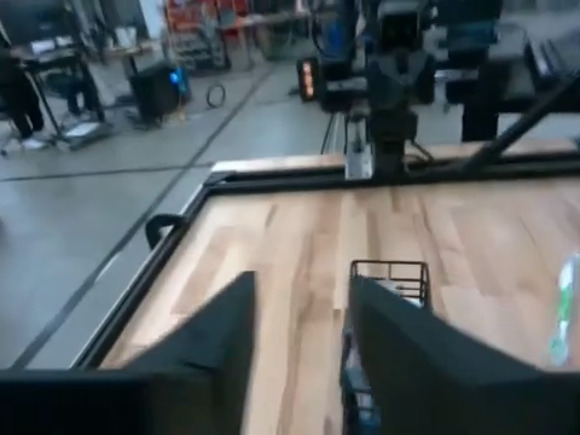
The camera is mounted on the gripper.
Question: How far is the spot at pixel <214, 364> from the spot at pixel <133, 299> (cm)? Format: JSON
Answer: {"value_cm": 57.6}

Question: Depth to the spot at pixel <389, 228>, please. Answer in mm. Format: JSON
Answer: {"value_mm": 680}

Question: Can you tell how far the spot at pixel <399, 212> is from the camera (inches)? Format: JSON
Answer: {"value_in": 28.6}

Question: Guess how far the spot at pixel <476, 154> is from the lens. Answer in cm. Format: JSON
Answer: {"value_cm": 77.6}

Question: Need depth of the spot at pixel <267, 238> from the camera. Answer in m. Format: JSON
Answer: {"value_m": 0.701}

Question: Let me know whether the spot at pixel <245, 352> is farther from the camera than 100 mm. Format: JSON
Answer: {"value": false}

